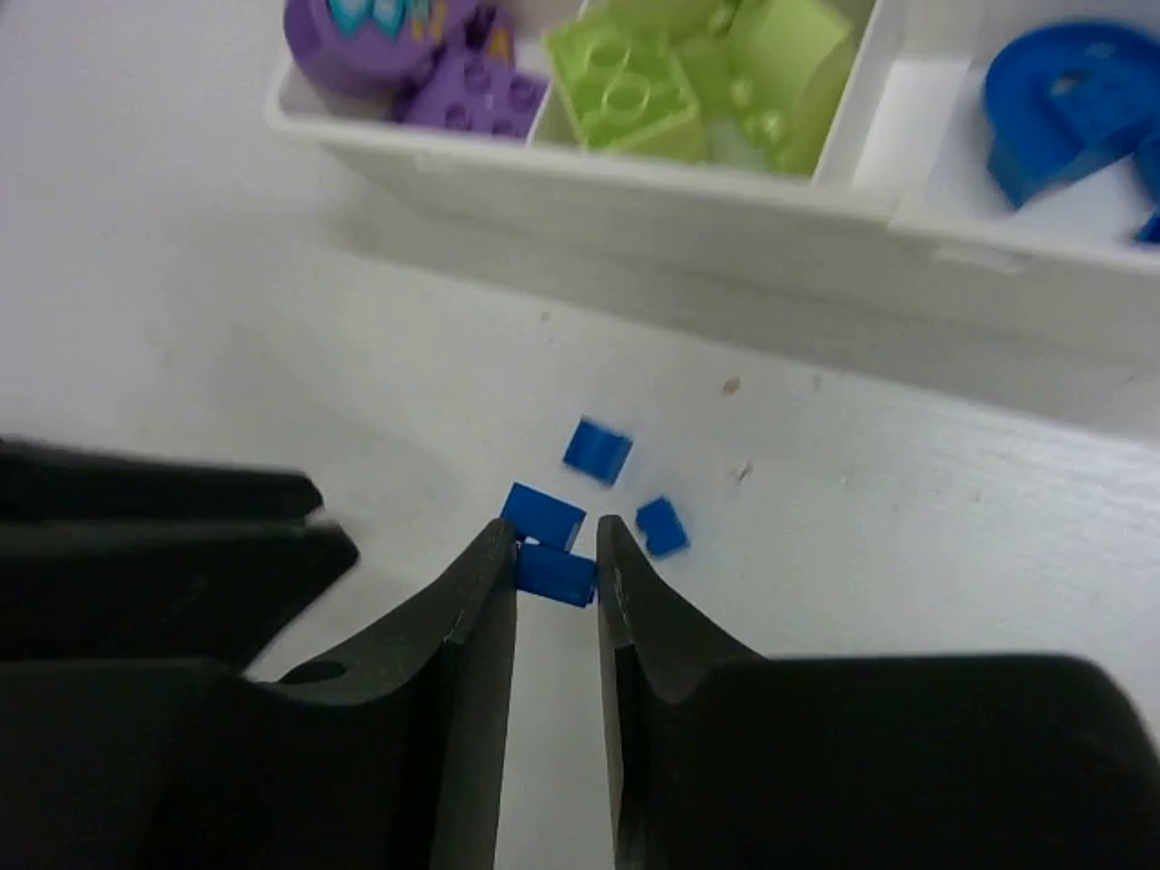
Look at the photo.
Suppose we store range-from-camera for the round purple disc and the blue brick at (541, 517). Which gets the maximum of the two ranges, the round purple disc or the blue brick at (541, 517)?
the round purple disc
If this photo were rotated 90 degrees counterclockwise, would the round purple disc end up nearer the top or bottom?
bottom
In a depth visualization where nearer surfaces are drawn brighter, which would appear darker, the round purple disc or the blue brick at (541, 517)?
the round purple disc
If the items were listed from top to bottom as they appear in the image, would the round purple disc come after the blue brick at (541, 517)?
no
